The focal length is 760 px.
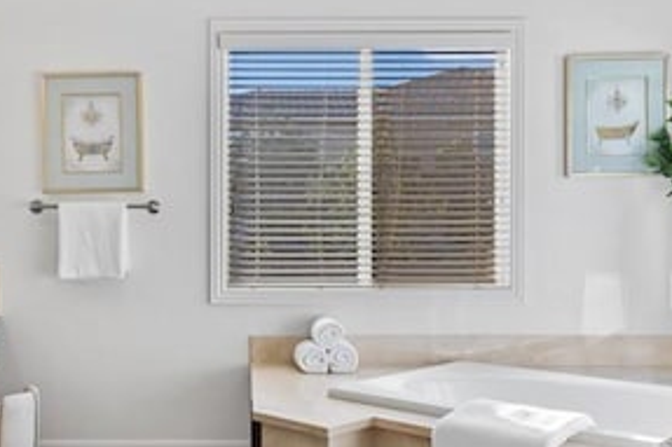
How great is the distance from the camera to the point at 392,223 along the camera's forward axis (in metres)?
3.81

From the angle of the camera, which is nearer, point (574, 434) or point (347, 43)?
point (574, 434)

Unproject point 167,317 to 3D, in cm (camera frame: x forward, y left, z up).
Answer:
(363, 83, -46)

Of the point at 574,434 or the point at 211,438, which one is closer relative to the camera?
the point at 574,434

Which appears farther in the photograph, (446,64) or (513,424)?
(446,64)

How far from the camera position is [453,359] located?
3755 mm

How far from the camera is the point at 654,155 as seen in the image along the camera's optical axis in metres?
3.82

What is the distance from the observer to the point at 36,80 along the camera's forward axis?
3575 mm

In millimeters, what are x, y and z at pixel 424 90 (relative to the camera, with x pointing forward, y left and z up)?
(3834, -422, 655)

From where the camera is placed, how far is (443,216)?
384cm

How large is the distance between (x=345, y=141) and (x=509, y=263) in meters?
1.01

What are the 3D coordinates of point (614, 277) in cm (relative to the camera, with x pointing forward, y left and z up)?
(391, -135, -27)

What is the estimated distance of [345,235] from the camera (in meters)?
3.78

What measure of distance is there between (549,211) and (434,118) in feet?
2.39

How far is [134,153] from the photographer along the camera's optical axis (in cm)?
361

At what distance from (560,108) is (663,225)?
0.76m

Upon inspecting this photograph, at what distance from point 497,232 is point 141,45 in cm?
198

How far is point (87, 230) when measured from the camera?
3.50 metres

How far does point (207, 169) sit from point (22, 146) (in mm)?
912

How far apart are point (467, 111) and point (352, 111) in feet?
1.87

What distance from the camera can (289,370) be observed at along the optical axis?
3506 mm
